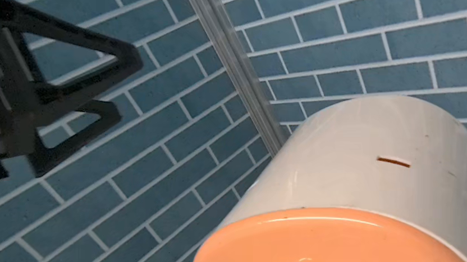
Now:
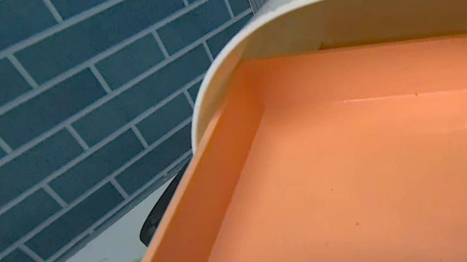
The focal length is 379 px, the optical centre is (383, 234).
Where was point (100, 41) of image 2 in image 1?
[153, 206]
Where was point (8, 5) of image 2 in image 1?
[90, 198]
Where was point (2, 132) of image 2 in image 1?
out of view
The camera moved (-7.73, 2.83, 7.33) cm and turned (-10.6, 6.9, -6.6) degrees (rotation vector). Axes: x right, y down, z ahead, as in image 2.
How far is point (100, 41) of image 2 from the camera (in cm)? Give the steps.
Match in image 1: (153, 206)
Lens distortion: small, but non-square pixels can throw off triangulation
Depth by eye ≈ 46.9 cm
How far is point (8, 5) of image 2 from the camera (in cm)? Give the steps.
Match in image 1: (90, 198)
Lens distortion: small, but non-square pixels can throw off triangulation
Depth by eye ≈ 39.0 cm
